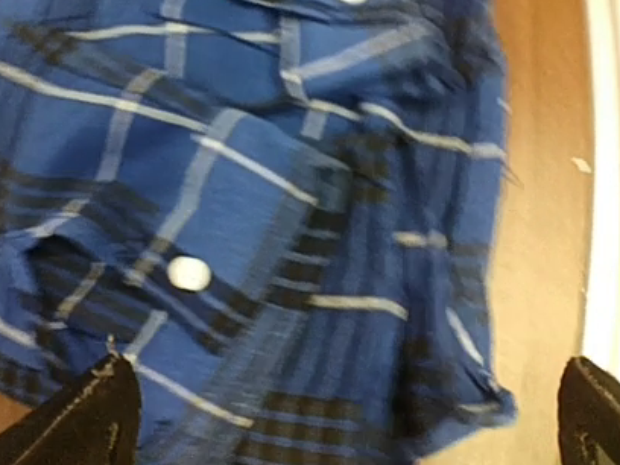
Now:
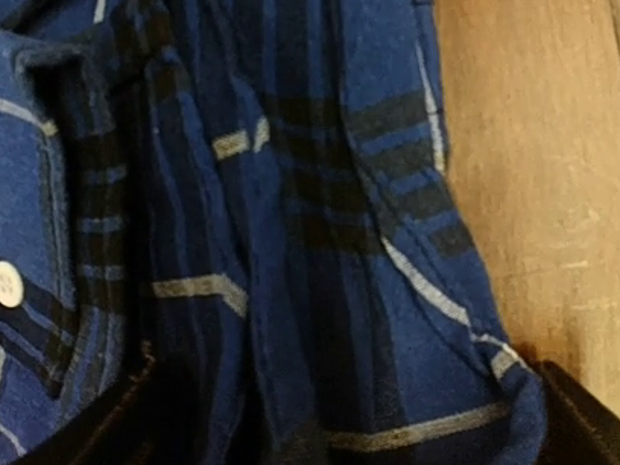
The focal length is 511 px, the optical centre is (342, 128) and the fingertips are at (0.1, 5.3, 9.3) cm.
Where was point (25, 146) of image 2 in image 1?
[267, 198]
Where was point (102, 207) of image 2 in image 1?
[310, 249]
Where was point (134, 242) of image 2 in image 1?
[318, 274]
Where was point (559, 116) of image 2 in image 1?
[543, 271]
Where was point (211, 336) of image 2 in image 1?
[362, 333]
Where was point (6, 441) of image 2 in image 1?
[149, 378]
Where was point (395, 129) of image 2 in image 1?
[472, 257]
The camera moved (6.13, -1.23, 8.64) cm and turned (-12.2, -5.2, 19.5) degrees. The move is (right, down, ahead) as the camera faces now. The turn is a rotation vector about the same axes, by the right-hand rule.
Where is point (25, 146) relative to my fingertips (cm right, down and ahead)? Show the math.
Match in image 1: (267, 198)
Lens distortion: too large to triangulate
Depth by eye ≈ 9.7 cm
Right of the camera ≈ -6.9 cm
Down from the camera ≈ 0.4 cm
From the fingertips = (right, down, depth) − fingertips = (-6.9, 0.4, 9.7) − (0.1, 5.3, 9.3) = (-7.0, -4.9, 0.4) cm
Between the fingers? no
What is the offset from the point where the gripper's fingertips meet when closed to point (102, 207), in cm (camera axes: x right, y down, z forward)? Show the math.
Match in image 1: (310, 249)
Lens distortion: too large to triangulate
Depth by eye ≈ 9.4 cm
Right of the camera ≈ -4.8 cm
Down from the camera ≈ 1.6 cm
From the fingertips = (right, down, depth) − fingertips = (-4.8, 1.6, 9.4) − (0.1, 5.3, 9.3) = (-4.9, -3.7, 0.1) cm
Between the fingers? no
